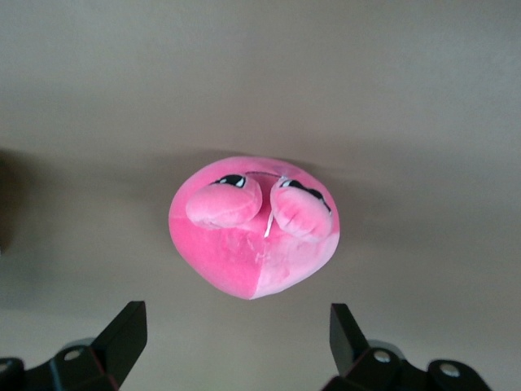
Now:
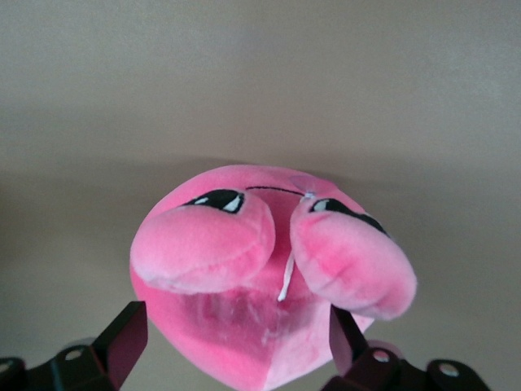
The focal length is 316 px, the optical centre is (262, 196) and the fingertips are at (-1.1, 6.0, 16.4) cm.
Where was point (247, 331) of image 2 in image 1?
[247, 256]
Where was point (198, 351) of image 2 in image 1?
[216, 271]
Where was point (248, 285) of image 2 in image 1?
[247, 228]
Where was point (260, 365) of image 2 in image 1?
[254, 274]
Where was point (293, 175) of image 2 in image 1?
[275, 164]
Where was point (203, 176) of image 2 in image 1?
[217, 164]
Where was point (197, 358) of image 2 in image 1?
[215, 276]
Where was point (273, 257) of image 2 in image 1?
[262, 212]
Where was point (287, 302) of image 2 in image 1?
[269, 238]
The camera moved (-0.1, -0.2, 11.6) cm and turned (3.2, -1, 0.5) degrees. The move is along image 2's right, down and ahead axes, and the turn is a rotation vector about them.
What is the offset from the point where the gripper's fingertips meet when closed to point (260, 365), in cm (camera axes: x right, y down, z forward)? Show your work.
In image 1: (254, 274)
Lens distortion: small
Without the rotation = (254, 274) rotated by (-3.2, 1, -0.5) degrees = (260, 293)
Parallax in y = 293 − 365 = -72 px
Pixels from centre = 293 − 196 = 97 px
Depth = (focal length × move down − pixels from centre × move ahead) / parallax = (316 × (-0.2) − 97 × 11.6) / (-72) = (-63.2 − 1125.2) / (-72) = -1188.4 / (-72) = 16.5 cm
Right of the camera = (x − centre x) × depth / focal length = (260 − 262) × 16.5 / 316 = -0.1 cm
Down from the camera = (y − centre y) × depth / focal length = (365 − 196) × 16.5 / 316 = 8.8 cm
Offset = (right, down, depth) − fingertips = (-0.1, 8.8, 16.5) − (-1.1, 6.0, 16.4) = (1.0, 2.8, 0.1) cm
Between the fingers? no
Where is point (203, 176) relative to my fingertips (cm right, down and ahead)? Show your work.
In image 1: (217, 164)
Lens distortion: small
Without the rotation = (217, 164) rotated by (-3.2, 1, -0.5) degrees = (223, 182)
Parallax in x = 223 − 203 = 20 px
Pixels from centre = 223 − 262 = -39 px
Depth = (focal length × move right − pixels from centre × move ahead) / parallax = (316 × (-0.1) − (-39) × 11.6) / 20 = (-31.6 − (-452.4)) / 20 = 420.8 / 20 = 21.0 cm
Right of the camera = (x − centre x) × depth / focal length = (203 − 262) × 21.0 / 316 = -3.9 cm
Down from the camera = (y − centre y) × depth / focal length = (176 − 196) × 21.0 / 316 = -1.3 cm
Offset = (right, down, depth) − fingertips = (-3.9, -1.3, 21.0) − (-1.1, 6.0, 16.4) = (-2.8, -7.3, 4.6) cm
Between the fingers? no
